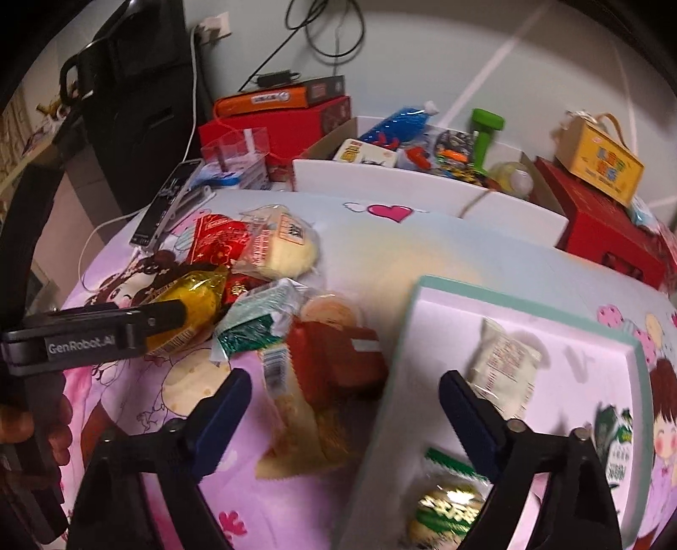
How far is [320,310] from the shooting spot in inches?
7.09

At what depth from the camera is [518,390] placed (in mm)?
141

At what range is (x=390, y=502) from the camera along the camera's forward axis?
12.3 centimetres

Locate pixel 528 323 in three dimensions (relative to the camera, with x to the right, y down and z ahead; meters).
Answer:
(0.166, 0.022, 0.189)

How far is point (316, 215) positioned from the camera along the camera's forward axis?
29.8 cm

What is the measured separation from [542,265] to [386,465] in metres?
0.28

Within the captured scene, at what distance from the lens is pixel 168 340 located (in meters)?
0.17

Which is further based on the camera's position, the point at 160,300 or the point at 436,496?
the point at 160,300

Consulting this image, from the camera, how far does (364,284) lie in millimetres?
231

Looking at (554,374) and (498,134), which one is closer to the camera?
(554,374)

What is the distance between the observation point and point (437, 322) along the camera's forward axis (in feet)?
0.66

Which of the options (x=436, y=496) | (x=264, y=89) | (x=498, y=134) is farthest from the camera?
(x=498, y=134)

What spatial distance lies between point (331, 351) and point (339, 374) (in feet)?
0.04

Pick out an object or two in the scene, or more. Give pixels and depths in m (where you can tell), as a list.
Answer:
- clear cracker pack (296, 423)
- tray (405, 322): 0.177 m
- dark red packet (338, 358): 0.137 m
- white packet (504, 364): 0.155 m
- green-topped round snack (447, 507): 0.102 m

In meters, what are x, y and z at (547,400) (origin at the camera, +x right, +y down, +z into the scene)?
(0.165, 0.082, 0.149)

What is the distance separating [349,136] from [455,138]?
23.3 centimetres

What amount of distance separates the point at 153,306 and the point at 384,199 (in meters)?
0.30

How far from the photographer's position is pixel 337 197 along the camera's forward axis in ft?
1.07
